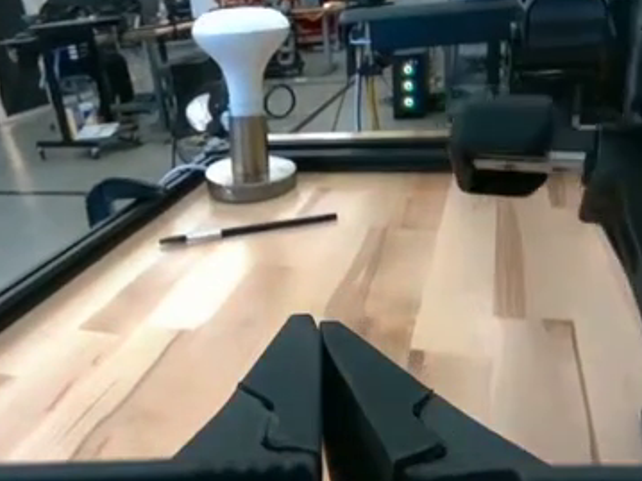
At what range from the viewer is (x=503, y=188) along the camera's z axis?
0.938 ft

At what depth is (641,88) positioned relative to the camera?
8.79 inches

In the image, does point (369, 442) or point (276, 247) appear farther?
point (276, 247)

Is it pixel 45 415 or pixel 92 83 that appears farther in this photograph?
pixel 92 83

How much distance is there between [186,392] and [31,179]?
3910 millimetres

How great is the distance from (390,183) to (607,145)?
1.219 ft

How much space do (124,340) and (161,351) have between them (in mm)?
33

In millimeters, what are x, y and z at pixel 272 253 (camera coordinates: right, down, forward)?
(-40, 10, 467)

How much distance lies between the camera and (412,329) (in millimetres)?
352

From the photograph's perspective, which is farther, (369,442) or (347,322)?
(347,322)

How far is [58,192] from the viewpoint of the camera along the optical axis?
343.5cm

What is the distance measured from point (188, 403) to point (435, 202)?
0.318m

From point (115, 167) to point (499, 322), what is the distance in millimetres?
3803

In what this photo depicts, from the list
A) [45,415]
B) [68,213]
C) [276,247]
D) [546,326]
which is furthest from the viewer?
[68,213]

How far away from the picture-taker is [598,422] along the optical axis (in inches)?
10.66

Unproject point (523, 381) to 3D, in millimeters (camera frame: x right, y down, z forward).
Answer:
(101, 71, 300)

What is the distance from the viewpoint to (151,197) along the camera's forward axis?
0.568m

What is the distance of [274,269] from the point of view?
439 mm

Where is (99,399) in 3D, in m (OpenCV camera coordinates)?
(-0.122, 0.087, 0.307)

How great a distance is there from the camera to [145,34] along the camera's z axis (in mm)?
4313

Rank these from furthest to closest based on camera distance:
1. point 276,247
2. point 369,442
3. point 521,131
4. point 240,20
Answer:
point 240,20 → point 276,247 → point 521,131 → point 369,442

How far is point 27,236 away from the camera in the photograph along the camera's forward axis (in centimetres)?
280.6

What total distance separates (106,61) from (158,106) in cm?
51.6
